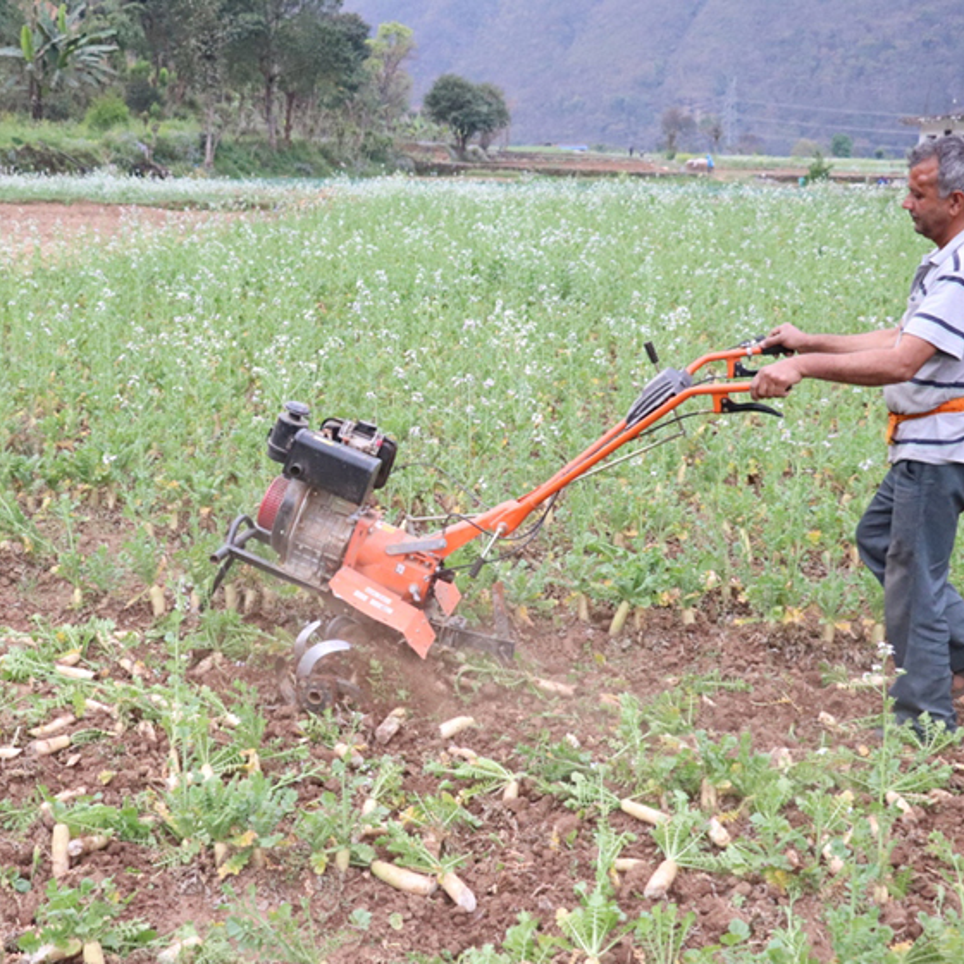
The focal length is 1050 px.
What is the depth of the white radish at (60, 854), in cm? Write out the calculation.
Edge pixels: (61, 823), (59, 879)
Physical size ~ 18.0 cm
Size in the image = sqrt((61 - 59)**2 + (879 - 823)**2) = 56 px
Distance from the camera = focal length * physical size / size in the image = 1050 * 18.0 / 56 = 337.5 cm
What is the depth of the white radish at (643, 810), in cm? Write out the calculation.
Edge pixels: (619, 803), (666, 821)
Physical size ~ 16.9 cm
Size in the image = sqrt((666 - 619)**2 + (821 - 803)**2) = 50 px
Distance from the camera = focal length * physical size / size in the image = 1050 * 16.9 / 50 = 354.9 cm
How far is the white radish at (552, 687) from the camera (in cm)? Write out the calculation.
Edge pixels: (530, 681), (575, 693)
Physical size ~ 19.1 cm
Size in the image = sqrt((575 - 530)**2 + (693 - 681)**2) = 47 px
Distance from the camera = focal length * physical size / size in the image = 1050 * 19.1 / 47 = 426.7 cm
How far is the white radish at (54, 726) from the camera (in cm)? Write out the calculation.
Edge pixels: (32, 736), (75, 717)
Physical size ~ 17.9 cm
Size in the image = sqrt((75 - 32)**2 + (736 - 717)**2) = 47 px
Distance from the camera = focal length * physical size / size in the image = 1050 * 17.9 / 47 = 399.9 cm
